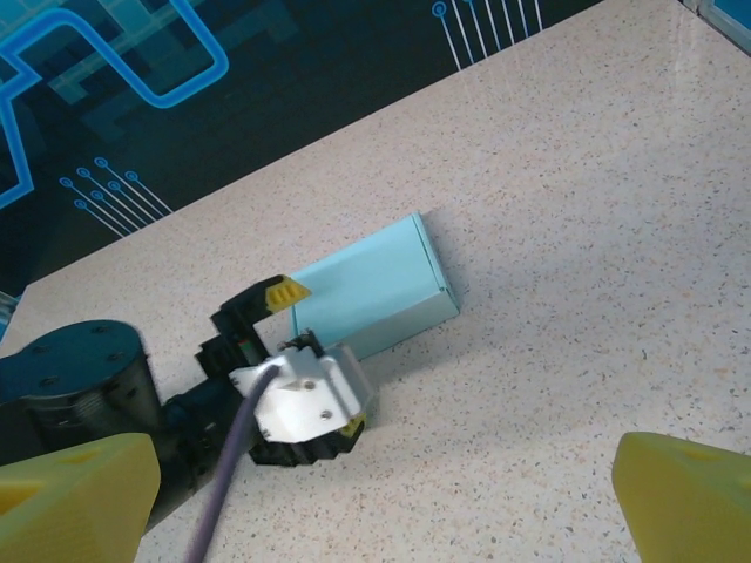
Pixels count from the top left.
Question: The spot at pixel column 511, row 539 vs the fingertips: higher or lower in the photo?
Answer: Lower

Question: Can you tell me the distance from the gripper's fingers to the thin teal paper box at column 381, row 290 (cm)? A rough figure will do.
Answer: About 32cm

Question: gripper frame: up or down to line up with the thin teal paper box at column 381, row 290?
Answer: Down

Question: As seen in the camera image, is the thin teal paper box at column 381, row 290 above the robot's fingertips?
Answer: Yes

